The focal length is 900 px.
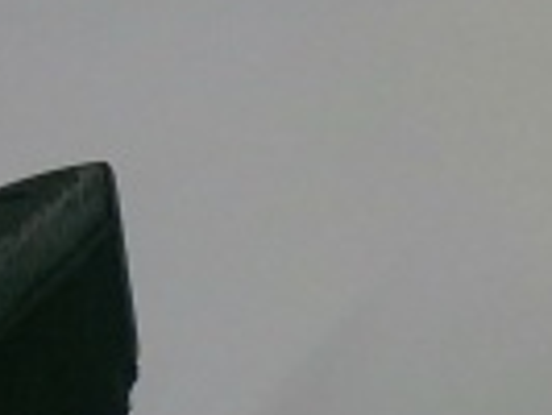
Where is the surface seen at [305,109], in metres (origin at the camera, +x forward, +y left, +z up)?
(0.276, -0.010, 0.029)

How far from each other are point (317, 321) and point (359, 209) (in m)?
0.039

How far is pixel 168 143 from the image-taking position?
0.278 metres

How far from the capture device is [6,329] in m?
0.077

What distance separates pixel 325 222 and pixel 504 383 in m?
0.071

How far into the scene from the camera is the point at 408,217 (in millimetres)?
230

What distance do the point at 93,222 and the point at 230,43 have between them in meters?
0.231

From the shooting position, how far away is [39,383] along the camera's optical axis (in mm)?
82

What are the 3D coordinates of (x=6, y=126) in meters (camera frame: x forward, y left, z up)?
(0.303, 0.081, 0.025)

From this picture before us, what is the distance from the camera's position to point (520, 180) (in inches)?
9.11

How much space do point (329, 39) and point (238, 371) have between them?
0.139 metres

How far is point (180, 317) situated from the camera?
0.730ft

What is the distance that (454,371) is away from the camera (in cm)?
19.1

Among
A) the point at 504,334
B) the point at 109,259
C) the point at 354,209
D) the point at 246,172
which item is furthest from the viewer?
the point at 246,172

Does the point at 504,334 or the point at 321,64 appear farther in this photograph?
the point at 321,64

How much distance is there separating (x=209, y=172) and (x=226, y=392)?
0.263 feet

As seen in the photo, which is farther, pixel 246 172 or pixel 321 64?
pixel 321 64

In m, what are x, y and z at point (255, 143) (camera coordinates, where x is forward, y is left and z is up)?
(0.269, 0.005, 0.018)

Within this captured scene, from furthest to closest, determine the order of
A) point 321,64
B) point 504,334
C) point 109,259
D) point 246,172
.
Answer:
point 321,64 > point 246,172 > point 504,334 > point 109,259

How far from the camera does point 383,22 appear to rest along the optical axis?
306 mm

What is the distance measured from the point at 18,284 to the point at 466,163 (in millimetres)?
177

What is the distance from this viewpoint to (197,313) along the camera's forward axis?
22.2 cm
